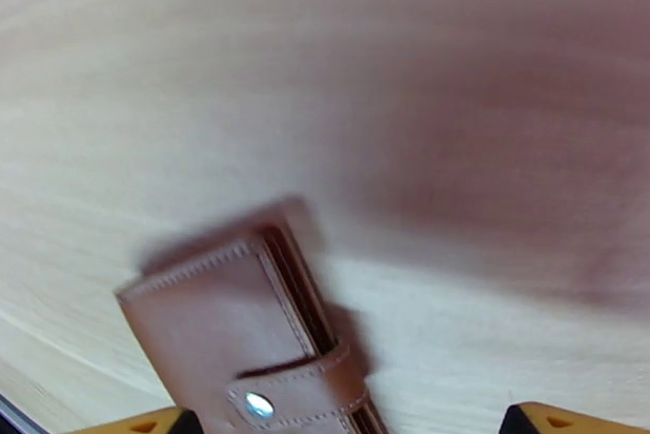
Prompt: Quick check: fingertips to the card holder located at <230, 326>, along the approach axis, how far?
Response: 43 mm.

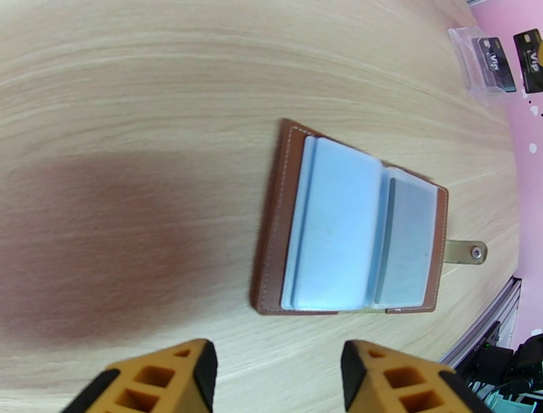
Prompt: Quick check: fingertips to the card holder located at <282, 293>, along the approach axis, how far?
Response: 52 mm.

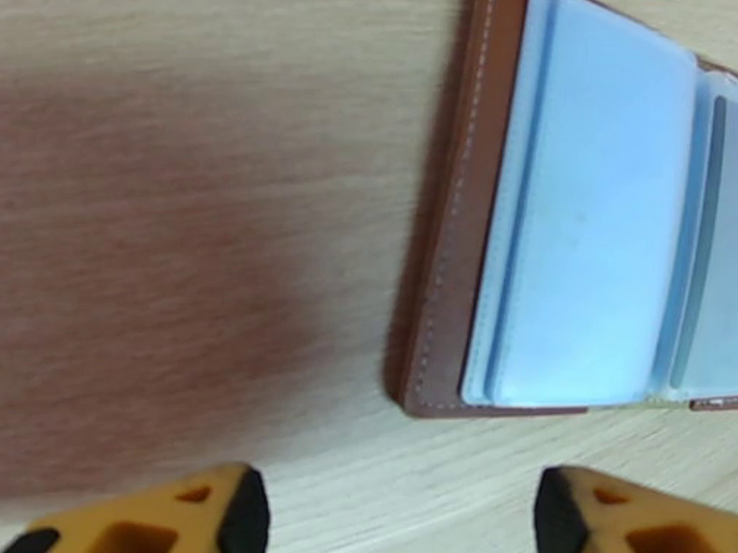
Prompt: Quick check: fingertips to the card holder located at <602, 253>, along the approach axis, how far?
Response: 58 mm.

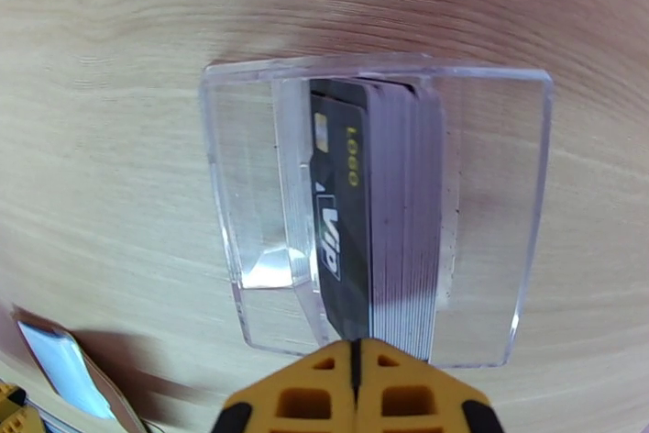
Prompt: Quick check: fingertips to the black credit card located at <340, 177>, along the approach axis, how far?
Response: 38 mm.

